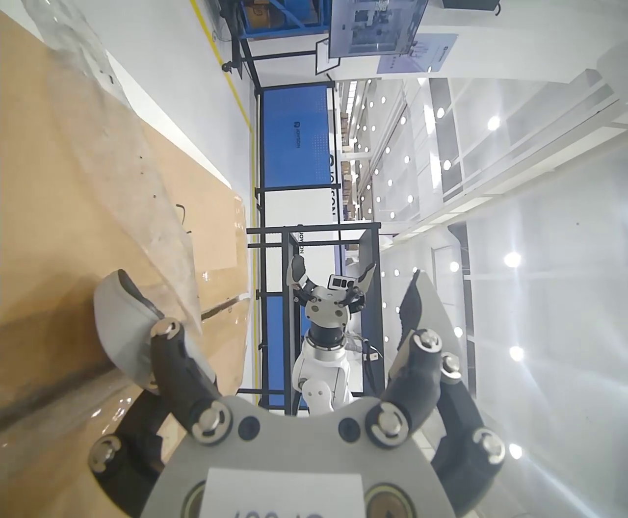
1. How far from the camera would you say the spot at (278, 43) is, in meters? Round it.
2.68 m
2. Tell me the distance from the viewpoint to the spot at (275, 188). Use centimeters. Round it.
317 cm
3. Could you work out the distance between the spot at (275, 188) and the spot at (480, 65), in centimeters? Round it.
314 cm
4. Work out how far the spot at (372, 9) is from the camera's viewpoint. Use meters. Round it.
1.84 m
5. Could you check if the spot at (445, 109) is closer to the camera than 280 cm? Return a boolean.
false
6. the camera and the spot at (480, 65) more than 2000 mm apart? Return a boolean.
true
